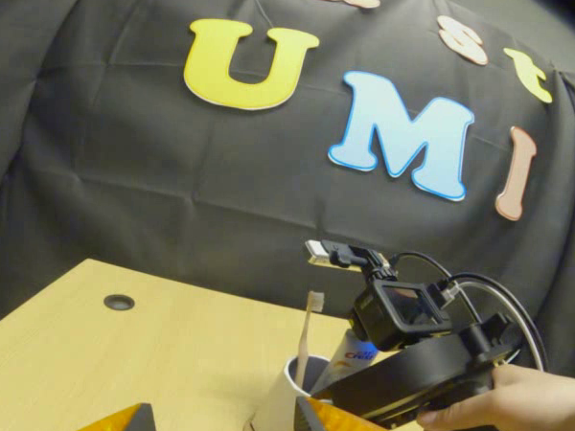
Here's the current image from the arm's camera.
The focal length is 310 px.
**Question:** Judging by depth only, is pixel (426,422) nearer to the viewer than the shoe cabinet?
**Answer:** I'd need a view that shows the shoe cabinet, and this one doesn't.

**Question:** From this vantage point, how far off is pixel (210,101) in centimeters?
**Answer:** In camera coordinates, pixel (210,101) has a depth of 77.6 centimetres.

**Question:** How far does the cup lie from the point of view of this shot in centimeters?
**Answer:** The cup appears at a camera distance of 26.6 centimetres.

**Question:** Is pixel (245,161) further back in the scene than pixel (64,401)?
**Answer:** Yes.

